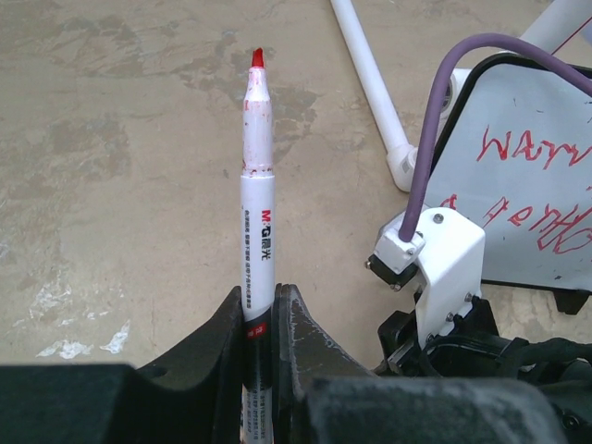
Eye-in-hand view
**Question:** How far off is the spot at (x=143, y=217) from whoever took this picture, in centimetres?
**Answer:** Roughly 38.4 cm.

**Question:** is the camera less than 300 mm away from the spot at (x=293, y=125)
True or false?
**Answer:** False

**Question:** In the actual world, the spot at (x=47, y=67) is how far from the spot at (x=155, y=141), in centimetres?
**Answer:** I'd say 15.4 cm.

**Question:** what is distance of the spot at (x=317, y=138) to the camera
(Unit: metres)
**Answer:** Somewhere near 0.462 m.

